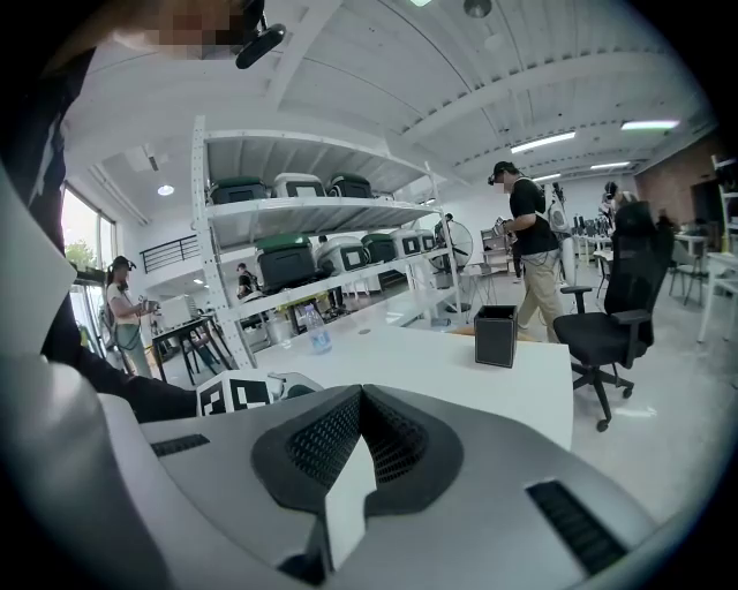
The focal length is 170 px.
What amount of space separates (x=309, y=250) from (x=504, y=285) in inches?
141.01

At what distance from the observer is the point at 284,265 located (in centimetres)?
73.9

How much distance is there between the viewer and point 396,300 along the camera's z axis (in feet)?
5.69

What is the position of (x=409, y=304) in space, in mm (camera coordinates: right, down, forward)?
(369, 62, 1456)

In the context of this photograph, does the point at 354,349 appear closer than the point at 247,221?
Yes

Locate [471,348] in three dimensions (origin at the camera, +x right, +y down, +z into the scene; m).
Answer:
(0.281, 0.138, 0.419)

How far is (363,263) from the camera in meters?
1.15

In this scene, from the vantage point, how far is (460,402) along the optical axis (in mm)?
273

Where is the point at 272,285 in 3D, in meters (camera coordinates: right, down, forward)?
(-0.412, -0.054, 0.709)

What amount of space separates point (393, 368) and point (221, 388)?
1.309 ft

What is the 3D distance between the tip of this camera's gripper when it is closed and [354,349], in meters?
0.53

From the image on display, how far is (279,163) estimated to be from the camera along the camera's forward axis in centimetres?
85.3

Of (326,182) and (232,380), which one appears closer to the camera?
(232,380)

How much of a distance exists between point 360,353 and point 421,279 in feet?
5.28

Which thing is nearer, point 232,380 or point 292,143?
point 232,380

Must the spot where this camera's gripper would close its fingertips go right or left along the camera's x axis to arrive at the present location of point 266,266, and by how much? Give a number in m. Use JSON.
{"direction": "left", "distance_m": 0.430}

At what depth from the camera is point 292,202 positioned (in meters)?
0.69

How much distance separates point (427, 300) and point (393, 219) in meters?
0.80

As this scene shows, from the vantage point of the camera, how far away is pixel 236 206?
1.795 ft

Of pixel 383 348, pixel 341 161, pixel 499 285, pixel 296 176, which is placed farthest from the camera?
pixel 499 285

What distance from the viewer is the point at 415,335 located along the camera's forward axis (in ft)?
1.95

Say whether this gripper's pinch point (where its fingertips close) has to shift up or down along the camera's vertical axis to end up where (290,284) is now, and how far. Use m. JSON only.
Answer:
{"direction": "up", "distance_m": 0.116}

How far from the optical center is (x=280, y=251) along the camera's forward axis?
0.73m

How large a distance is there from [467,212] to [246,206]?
4.90 meters

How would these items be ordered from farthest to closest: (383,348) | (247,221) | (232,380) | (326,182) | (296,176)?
1. (326,182)
2. (296,176)
3. (247,221)
4. (383,348)
5. (232,380)

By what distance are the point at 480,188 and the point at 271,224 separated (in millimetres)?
4899

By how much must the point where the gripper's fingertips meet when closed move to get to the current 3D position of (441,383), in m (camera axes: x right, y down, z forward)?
(0.169, 0.134, 0.234)
